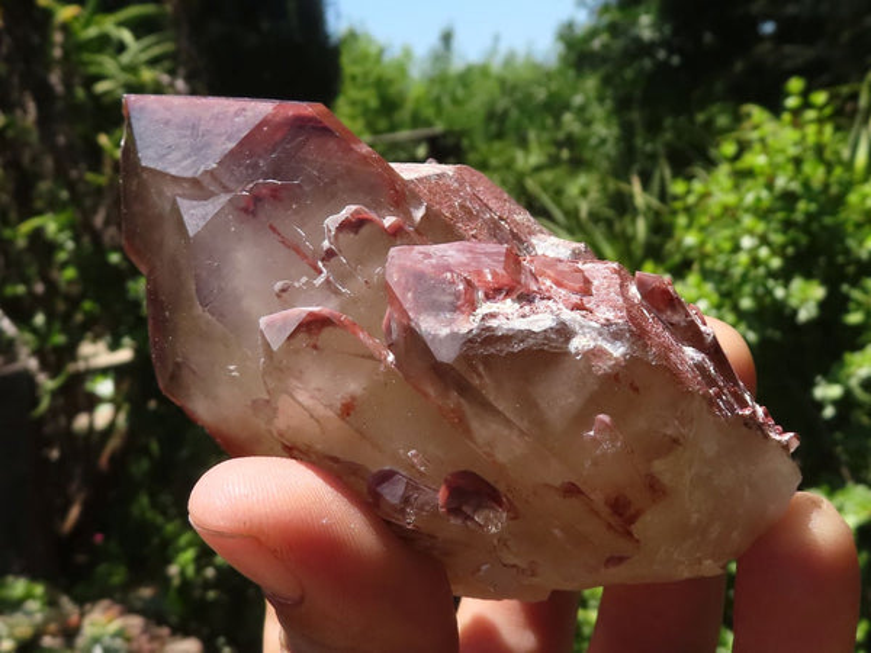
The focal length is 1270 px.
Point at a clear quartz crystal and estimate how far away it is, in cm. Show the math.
Location: (442, 351)
Opposite edges: (122, 171), (761, 531)
Span in the image = sqrt((761 - 122)^2 + (531 - 171)^2) = 733 px
Physical span ≈ 10.0 cm
Distance = focal length * physical span / span in the image = 1270 * 10.0 / 733 = 17.3 cm
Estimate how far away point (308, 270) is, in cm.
17.5
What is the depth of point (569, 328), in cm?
16.3
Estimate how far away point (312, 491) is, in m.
0.17
